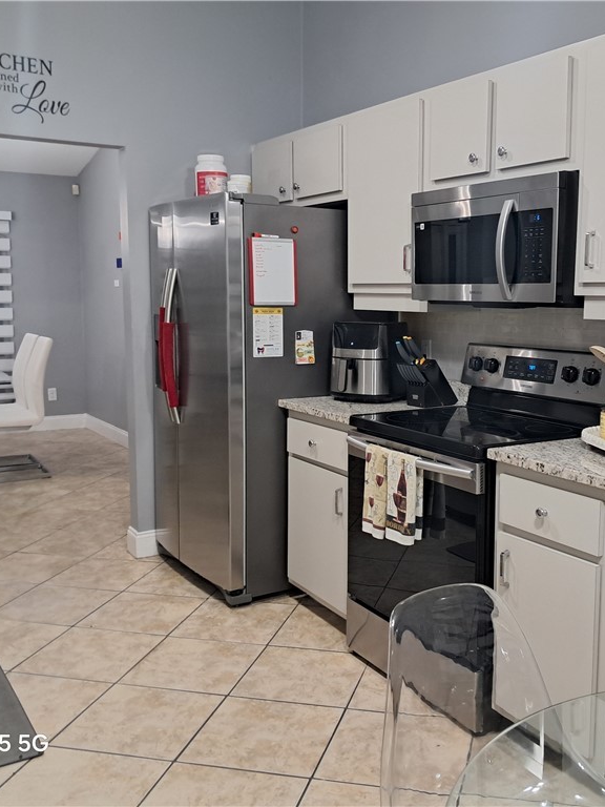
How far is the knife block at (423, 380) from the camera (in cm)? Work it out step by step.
Opposite edges: (405, 398), (457, 398)
Actual size ≈ 21.5 cm
Apparent size = 457 − 405 = 52 px
Focal length ≈ 840 px
Distance = focal length × actual size ÷ apparent size = 840 × 21.5 ÷ 52 = 347.3 cm
